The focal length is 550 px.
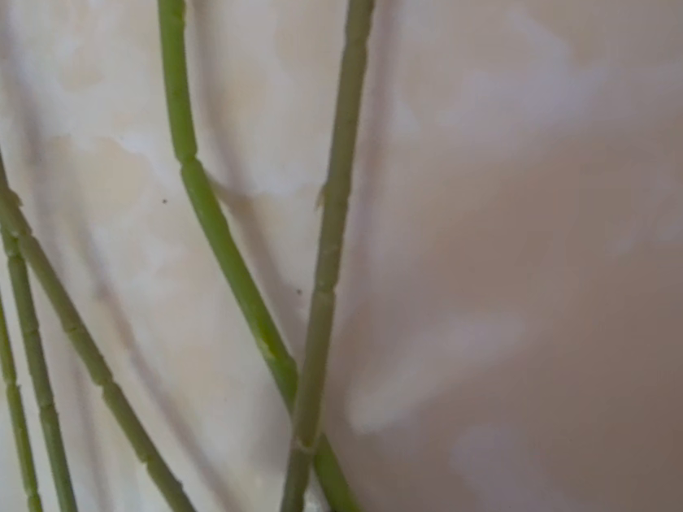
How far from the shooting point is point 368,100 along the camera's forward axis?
0.091 meters

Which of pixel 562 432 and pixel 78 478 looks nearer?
pixel 562 432

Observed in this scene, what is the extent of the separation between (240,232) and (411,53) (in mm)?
44

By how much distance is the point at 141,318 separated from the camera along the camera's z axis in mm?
118

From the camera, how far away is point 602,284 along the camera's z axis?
0.268 feet

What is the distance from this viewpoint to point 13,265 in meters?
0.129

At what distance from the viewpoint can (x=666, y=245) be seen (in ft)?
0.256

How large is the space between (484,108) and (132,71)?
0.239 ft

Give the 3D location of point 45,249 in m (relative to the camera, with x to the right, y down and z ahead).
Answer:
(-0.076, -0.001, 0.130)

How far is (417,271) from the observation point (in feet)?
0.301

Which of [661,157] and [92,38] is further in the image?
[92,38]

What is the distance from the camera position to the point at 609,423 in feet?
0.274

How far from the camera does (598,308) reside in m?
0.082

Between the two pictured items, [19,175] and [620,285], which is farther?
[19,175]

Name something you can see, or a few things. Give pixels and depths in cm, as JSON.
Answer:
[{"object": "stem", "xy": [330, 253], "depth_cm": 9.6}]

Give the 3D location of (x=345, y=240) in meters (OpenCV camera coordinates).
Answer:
(0.000, -0.003, 0.096)

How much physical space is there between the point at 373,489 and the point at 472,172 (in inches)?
2.13

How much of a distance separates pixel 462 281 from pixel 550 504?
33mm
